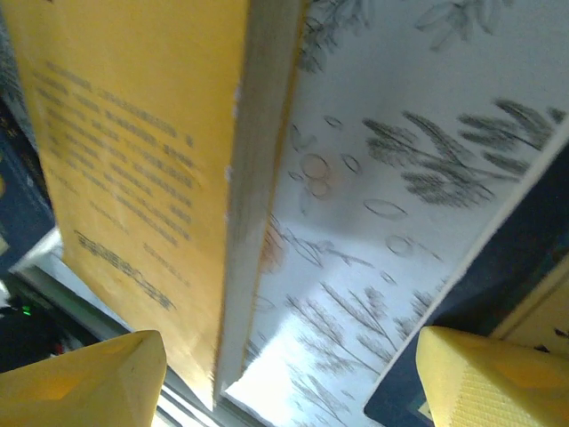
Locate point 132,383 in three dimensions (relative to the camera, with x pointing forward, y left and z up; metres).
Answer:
(0.075, 0.034, -0.037)

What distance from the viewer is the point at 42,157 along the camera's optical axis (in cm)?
18.1

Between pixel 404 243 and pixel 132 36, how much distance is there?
0.328ft

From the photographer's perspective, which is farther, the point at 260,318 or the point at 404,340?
the point at 260,318

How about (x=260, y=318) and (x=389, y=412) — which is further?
(x=260, y=318)

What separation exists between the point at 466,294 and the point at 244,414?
0.156 meters

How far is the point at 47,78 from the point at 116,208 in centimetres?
6.1

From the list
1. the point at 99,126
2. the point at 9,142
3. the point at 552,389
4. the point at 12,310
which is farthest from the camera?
the point at 12,310

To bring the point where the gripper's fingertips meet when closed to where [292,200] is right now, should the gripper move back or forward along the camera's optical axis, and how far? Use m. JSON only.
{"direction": "forward", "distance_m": 0.018}

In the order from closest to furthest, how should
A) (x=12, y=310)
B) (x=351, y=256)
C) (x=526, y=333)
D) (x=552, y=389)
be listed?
(x=552, y=389) < (x=526, y=333) < (x=351, y=256) < (x=12, y=310)

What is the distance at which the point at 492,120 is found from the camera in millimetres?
72

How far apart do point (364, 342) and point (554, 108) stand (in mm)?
86

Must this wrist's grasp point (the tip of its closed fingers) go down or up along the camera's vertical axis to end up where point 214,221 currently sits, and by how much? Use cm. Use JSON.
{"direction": "up", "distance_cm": 3.3}

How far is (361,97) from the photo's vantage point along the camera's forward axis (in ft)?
0.283

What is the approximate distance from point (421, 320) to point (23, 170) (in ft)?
0.810

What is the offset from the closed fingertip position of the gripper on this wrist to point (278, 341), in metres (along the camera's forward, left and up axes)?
(0.053, 0.005, -0.018)

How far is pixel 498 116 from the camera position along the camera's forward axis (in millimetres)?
71

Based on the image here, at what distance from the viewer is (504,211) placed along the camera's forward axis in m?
0.077

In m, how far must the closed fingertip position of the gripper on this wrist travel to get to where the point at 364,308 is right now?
0.030

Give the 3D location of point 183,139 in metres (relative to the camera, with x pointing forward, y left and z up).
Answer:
(0.106, 0.032, 0.023)

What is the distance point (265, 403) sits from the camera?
174 millimetres

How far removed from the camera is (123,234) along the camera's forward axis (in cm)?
15.6

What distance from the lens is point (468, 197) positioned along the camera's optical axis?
80 millimetres

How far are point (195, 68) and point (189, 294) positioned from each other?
0.283 ft

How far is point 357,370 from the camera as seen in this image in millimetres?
125

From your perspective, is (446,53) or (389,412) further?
(389,412)

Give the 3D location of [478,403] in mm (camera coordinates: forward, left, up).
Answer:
(66, -37, -37)
